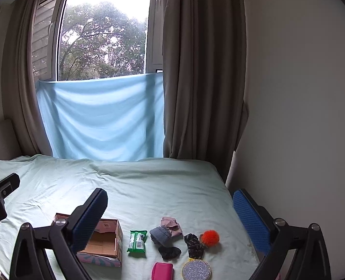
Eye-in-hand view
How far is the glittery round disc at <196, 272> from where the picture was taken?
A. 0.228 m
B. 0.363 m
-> B
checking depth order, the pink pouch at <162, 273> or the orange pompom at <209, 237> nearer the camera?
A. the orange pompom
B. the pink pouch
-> B
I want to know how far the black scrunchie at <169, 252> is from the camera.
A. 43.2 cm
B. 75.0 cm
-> A
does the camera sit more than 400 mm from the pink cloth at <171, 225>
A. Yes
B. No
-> A
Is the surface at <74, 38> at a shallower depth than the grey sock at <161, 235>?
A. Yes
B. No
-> B
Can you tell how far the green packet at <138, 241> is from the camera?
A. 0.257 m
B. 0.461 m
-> B
